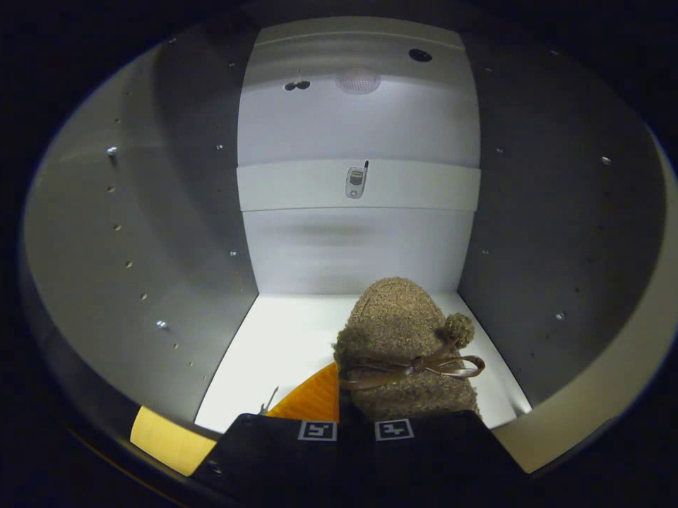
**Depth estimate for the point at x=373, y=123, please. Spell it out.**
twenty-five centimetres

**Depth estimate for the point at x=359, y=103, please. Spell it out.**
twenty-four centimetres

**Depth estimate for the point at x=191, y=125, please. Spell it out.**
sixteen centimetres

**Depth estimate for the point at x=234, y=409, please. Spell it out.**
seventeen centimetres

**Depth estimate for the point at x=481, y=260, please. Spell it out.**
twenty-eight centimetres

